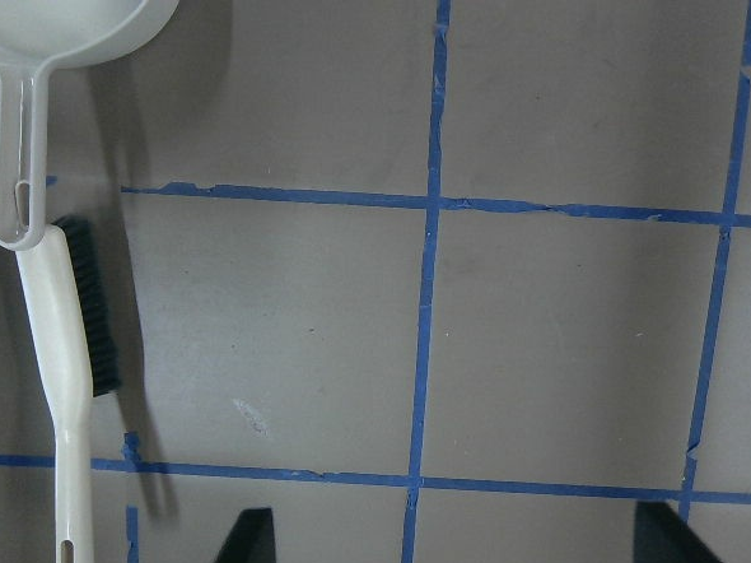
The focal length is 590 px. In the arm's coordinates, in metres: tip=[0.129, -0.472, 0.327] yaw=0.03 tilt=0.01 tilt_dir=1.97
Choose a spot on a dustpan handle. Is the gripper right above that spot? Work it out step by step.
Dustpan handle: pixel (23, 85)
Spot straight below the gripper: (423, 334)
Gap right in the picture ≈ -0.269 m
Gap up in the picture ≈ 0.187 m
Picture right, in the arm's axes = (cos(yaw), sin(yaw)) = (cos(0.03), sin(0.03)) = (1.000, 0.030)
Picture up, in the arm's axes = (-sin(yaw), cos(yaw)) = (-0.030, 1.000)
Move = gap right · picture right + gap up · picture up = -0.269 · (1.000, 0.030) + 0.187 · (-0.030, 1.000) = (-0.275, 0.179) m
Goal = tip + move = (0.129, -0.472) + (-0.275, 0.179) = (-0.146, -0.293) m
Distance to move = √((-0.275)² + 0.179²) = 0.328 m
Lined up (within 0.02 m)? 0.328 ≥ 0.02, so no
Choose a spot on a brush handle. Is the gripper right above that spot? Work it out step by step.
Brush handle: pixel (45, 266)
Spot straight below the gripper: (423, 334)
Gap right in the picture ≈ -0.275 m
Gap up in the picture ≈ 0.064 m
Picture right, in the arm's axes = (cos(yaw), sin(yaw)) = (cos(0.03), sin(0.03)) = (1.000, 0.030)
Picture up, in the arm's axes = (-sin(yaw), cos(yaw)) = (-0.030, 1.000)
Move = gap right · picture right + gap up · picture up = -0.275 · (1.000, 0.030) + 0.064 · (-0.030, 1.000) = (-0.277, 0.056) m
Goal = tip + move = (0.129, -0.472) + (-0.277, 0.056) = (-0.148, -0.416) m
Distance to move = √((-0.277)² + 0.056²) = 0.283 m
Lined up (within 0.02 m)? 0.283 ≥ 0.02, so no
